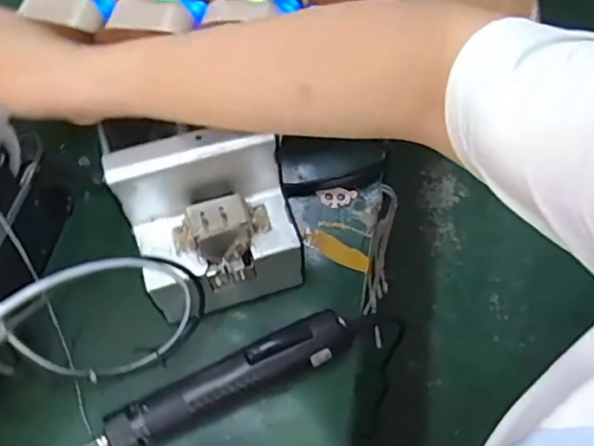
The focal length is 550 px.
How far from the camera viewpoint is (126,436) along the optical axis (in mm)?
398

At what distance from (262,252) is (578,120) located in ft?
0.76

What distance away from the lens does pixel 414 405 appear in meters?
1.11

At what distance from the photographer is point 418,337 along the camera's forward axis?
119.3 centimetres

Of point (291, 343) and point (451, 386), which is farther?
point (451, 386)

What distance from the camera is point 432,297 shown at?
1.25m

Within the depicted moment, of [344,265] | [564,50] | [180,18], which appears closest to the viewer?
[564,50]

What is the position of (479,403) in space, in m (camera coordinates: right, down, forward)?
(0.371, 0.368, 1.104)

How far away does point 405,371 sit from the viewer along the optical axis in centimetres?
113.9

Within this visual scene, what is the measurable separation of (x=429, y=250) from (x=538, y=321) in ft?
0.93

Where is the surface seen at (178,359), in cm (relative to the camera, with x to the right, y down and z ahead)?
(-10.1, 11.6, 46.0)

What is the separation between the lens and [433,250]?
130.8cm

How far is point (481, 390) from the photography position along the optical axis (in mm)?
1113

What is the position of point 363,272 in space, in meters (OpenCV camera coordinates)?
(0.061, 0.046, 0.501)

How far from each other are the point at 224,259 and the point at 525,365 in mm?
920

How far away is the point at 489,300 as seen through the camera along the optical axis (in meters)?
1.22

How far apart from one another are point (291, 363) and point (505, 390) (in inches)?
32.68

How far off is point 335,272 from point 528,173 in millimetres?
231

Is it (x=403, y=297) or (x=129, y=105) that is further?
(x=403, y=297)

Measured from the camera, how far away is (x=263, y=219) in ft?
1.42

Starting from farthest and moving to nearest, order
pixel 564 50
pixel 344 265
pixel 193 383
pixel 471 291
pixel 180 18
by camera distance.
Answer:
pixel 471 291, pixel 180 18, pixel 344 265, pixel 193 383, pixel 564 50

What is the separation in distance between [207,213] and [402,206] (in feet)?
3.15
